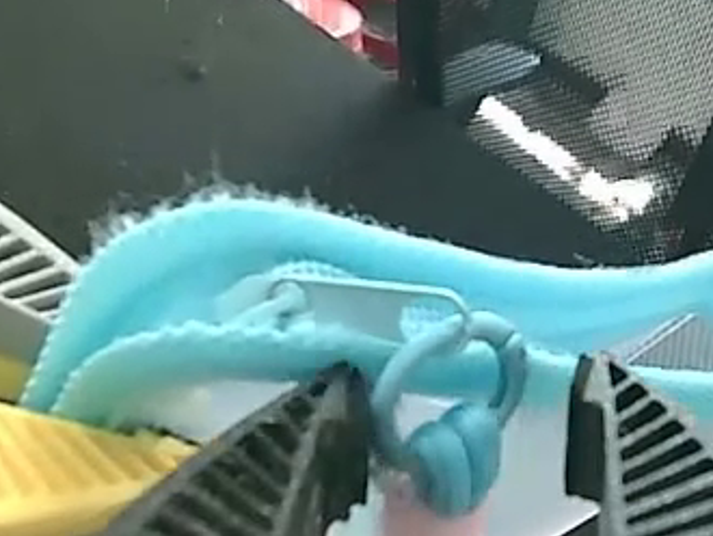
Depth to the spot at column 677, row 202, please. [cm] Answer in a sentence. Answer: I'd say 52.0cm.
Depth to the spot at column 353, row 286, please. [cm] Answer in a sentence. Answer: I'd say 14.4cm.
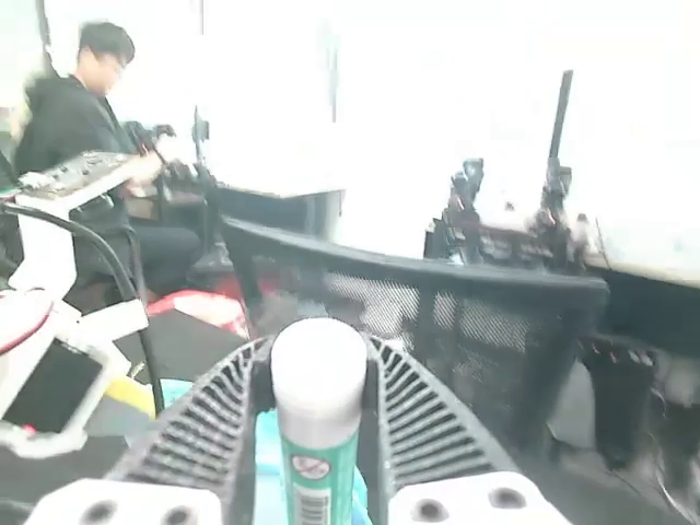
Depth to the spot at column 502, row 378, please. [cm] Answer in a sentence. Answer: I'd say 55.5cm.
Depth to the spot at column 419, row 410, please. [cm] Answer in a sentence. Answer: I'd say 9.9cm.
